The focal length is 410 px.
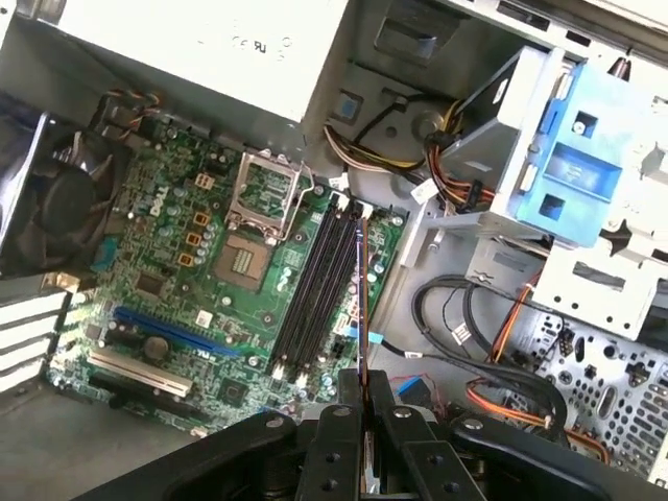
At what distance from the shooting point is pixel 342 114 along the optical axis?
1.160 ft

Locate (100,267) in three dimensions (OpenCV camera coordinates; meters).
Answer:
(-0.196, 0.010, 0.343)

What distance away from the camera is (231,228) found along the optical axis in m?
0.346

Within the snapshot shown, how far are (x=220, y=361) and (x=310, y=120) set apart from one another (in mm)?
222

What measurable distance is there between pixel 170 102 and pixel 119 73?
0.044 m

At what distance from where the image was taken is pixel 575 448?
276mm

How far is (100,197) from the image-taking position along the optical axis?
28.0 cm

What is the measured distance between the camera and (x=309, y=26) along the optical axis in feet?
0.669

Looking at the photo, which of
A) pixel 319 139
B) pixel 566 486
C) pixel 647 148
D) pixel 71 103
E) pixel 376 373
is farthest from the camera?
pixel 319 139

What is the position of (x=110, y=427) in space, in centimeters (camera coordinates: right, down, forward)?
(-18.2, 13.9, 33.1)

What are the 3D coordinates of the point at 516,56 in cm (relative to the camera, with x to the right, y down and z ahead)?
(9.5, -10.4, 21.4)

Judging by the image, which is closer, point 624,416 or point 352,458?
point 352,458

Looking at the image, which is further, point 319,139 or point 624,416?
point 319,139

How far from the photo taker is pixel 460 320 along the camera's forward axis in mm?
368

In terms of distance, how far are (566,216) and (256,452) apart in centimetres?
18.0

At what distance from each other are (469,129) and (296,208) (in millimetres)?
144

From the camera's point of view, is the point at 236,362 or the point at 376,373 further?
the point at 236,362

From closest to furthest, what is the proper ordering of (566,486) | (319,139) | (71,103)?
(566,486)
(71,103)
(319,139)

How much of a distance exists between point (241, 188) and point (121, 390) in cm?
19.8

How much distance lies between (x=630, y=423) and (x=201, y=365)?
31.1 cm

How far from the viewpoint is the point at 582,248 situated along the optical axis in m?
0.211

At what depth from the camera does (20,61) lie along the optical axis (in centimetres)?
20.0

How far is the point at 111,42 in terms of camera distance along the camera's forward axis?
20.2 centimetres
